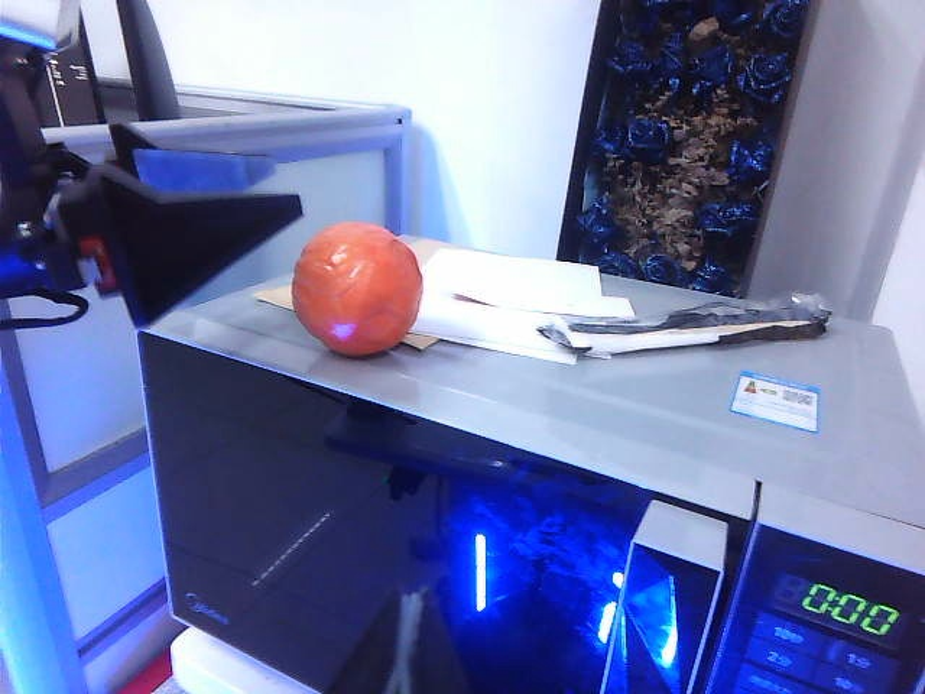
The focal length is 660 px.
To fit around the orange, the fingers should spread 7.4 centimeters.
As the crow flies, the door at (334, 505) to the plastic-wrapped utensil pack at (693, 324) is 26.6 centimeters.
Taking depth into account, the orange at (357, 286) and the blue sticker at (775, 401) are 24.6 centimeters apart.
